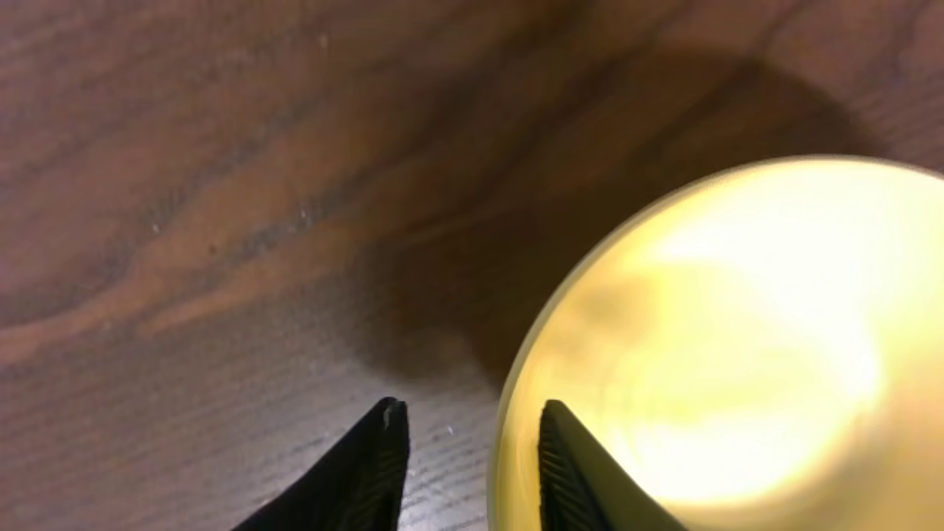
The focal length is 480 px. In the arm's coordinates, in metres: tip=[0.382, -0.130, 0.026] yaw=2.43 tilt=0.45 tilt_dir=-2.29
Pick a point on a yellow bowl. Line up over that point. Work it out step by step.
Yellow bowl: at (735, 338)
Going straight down, the gripper lands at: (467, 394)
Gap right in the image ~ 0.069 m
Gap up in the image ~ 0.017 m
Image right, in the arm's axes = (cos(yaw), sin(yaw)) = (cos(2.43), sin(2.43)) = (-0.757, 0.653)
Image up, in the arm's axes = (-sin(yaw), cos(yaw)) = (-0.653, -0.757)
Move = gap right * image right + gap up * image up = 0.069 * (-0.757, 0.653) + 0.017 * (-0.653, -0.757) = (-0.063, 0.032) m
Goal = tip + move = (0.382, -0.130) + (-0.063, 0.032) = (0.319, -0.098) m
Distance to move = sqrt((-0.063)**2 + 0.032**2) = 0.071 m
Lined up to begin with (within 0.02 m)? 0.071 >= 0.02, so no
